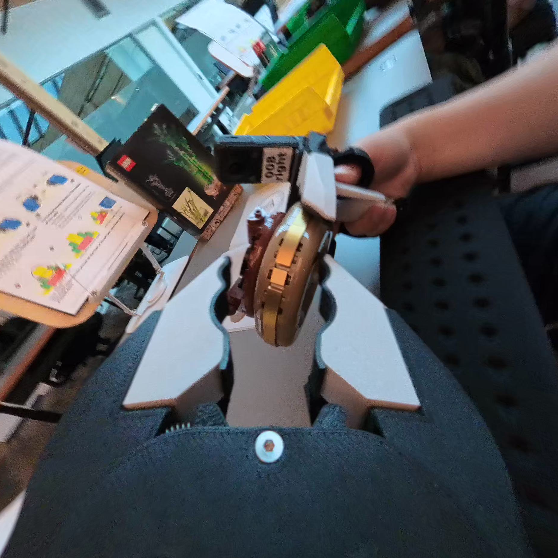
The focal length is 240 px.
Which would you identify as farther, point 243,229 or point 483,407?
point 243,229

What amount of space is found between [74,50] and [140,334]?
628.1 cm

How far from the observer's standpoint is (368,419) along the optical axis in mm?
63

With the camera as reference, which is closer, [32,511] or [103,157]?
[32,511]

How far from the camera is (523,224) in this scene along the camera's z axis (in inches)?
11.78

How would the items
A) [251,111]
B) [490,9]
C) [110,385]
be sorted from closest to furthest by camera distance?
[110,385]
[490,9]
[251,111]

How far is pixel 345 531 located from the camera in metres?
0.04

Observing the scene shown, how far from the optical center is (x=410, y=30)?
605mm

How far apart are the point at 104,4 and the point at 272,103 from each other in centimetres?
677.5

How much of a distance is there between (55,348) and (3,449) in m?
3.33

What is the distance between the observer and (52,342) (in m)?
1.38

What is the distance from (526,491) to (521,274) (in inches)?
5.18

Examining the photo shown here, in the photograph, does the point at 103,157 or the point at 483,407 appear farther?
the point at 103,157

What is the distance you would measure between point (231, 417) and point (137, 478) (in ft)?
0.89

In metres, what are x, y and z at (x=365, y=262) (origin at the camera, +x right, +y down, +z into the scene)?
(0.103, -0.020, 0.288)

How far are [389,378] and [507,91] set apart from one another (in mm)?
276

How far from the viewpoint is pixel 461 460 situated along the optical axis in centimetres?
5.2

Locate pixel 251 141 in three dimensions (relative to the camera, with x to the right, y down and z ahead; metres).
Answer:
(-0.027, -0.133, 0.232)

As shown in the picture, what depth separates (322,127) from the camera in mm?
535

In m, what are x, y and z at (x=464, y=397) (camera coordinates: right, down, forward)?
(0.048, 0.031, 0.063)

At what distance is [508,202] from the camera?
0.33 m

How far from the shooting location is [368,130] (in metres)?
0.45

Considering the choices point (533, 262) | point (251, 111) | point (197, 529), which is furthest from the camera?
point (251, 111)
